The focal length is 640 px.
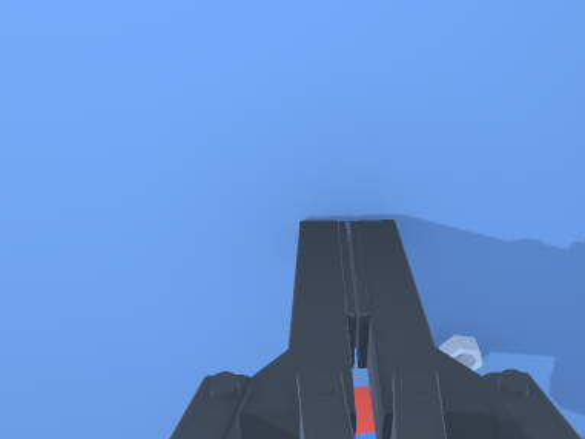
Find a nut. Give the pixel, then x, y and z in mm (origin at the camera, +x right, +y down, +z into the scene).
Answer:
(464, 346), at (44, 32, 166)

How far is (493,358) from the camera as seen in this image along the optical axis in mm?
175

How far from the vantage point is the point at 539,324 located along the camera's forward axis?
0.169 metres

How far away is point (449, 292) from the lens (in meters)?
0.161

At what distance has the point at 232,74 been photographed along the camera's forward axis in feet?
0.411

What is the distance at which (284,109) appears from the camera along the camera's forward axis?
0.427 ft

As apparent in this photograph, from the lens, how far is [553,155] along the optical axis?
5.51 inches

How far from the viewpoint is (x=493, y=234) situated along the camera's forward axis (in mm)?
151

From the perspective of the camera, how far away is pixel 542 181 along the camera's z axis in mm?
144
